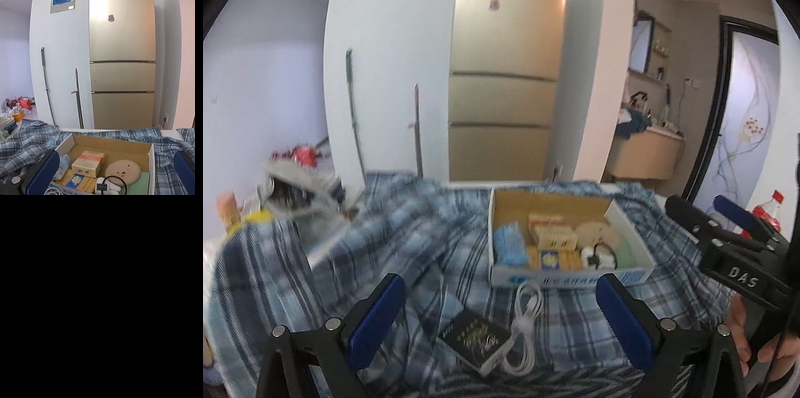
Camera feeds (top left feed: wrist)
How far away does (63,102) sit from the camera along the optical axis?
1766 millimetres

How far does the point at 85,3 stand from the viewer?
137.2cm

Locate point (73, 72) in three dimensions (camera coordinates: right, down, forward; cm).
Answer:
(-29.2, -31.2, 163.4)

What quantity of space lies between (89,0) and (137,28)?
1.504ft

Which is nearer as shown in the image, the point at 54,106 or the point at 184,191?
the point at 184,191

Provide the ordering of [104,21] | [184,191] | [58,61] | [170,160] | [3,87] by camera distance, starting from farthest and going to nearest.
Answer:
[3,87] → [58,61] → [104,21] → [170,160] → [184,191]

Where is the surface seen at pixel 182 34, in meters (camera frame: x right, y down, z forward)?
(0.721, -0.584, 0.943)

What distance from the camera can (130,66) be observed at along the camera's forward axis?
1031mm

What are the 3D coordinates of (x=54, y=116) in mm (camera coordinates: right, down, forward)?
(-609, 251, 1852)

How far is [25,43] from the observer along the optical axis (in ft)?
9.745

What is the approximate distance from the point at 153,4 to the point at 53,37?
1200 mm

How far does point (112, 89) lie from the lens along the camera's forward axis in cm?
110.4

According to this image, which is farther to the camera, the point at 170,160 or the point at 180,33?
the point at 180,33

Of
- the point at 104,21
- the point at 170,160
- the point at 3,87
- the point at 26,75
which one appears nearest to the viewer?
the point at 170,160

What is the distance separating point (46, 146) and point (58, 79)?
1.383 m

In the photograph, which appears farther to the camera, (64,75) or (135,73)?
(64,75)

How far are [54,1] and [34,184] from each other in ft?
6.376

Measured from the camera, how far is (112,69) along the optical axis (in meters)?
1.058

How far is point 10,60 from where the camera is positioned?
2.665 m

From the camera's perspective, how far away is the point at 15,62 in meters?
2.793

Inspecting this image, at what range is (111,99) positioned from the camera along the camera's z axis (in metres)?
1.126

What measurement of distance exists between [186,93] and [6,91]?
332.0 cm

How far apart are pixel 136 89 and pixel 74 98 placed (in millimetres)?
895
